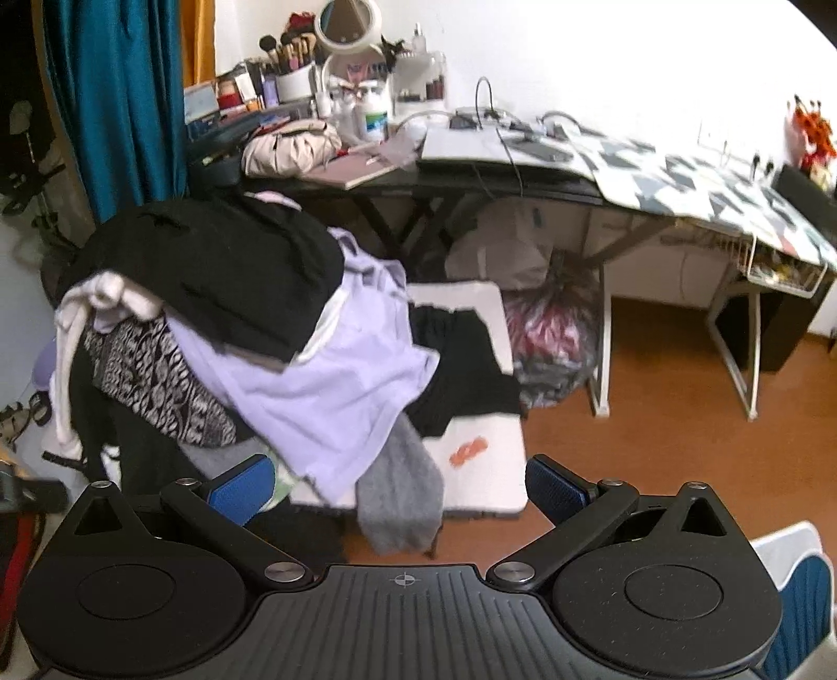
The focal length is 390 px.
viewer distance to the black garment at pixel (219,272): 18.0 inches
viewer distance to the pale lilac shirt: 21.5 inches
viewer distance to the grey garment at pixel (400,496): 20.2 inches
width of the grey garment at pixel (400,496) in scene: 4.8 inches
